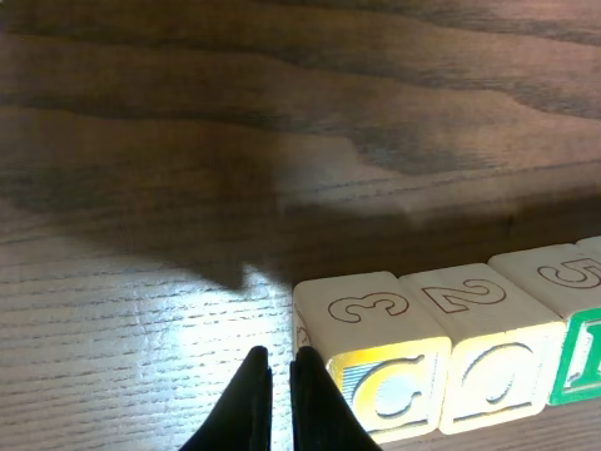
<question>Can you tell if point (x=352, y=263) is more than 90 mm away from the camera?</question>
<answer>Yes.</answer>
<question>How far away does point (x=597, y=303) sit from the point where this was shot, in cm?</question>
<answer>10.1 cm.</answer>
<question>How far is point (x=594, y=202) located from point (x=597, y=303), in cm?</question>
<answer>4.0 cm.</answer>
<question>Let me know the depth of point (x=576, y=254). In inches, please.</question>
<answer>4.8 in.</answer>
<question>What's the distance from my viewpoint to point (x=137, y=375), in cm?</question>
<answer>11.0 cm.</answer>
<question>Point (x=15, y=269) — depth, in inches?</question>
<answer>3.6 in.</answer>
